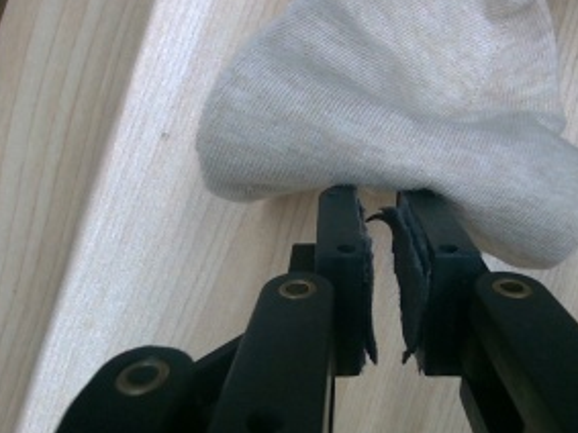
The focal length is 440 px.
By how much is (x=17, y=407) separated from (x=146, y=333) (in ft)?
0.15

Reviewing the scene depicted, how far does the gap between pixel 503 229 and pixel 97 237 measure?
0.12m

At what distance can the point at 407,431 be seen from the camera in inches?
5.15

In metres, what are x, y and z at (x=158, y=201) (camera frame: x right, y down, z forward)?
(-0.040, -0.005, 0.144)

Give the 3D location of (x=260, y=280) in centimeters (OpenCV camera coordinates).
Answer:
(-0.8, 2.0, 13.9)

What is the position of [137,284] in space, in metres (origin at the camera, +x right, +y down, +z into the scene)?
(-0.046, 0.021, 0.143)

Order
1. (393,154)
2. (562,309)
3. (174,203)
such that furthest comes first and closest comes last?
(174,203)
(393,154)
(562,309)

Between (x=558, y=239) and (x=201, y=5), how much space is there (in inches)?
4.95

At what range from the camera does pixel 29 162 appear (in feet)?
0.49

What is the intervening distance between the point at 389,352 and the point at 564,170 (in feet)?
0.25

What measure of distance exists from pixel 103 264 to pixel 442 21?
0.12 m

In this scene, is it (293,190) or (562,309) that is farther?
(293,190)

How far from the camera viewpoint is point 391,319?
12.7 cm

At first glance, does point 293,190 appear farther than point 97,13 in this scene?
No

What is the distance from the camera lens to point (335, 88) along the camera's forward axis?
0.297 feet

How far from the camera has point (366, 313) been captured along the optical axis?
0.261 feet

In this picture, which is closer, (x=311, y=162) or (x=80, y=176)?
(x=311, y=162)

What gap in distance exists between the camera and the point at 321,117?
0.09 metres

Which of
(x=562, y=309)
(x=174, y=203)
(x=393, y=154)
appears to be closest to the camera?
(x=562, y=309)

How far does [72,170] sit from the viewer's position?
0.15 meters

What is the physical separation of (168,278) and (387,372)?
73 millimetres

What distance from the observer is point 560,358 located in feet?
0.18

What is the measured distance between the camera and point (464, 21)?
103mm
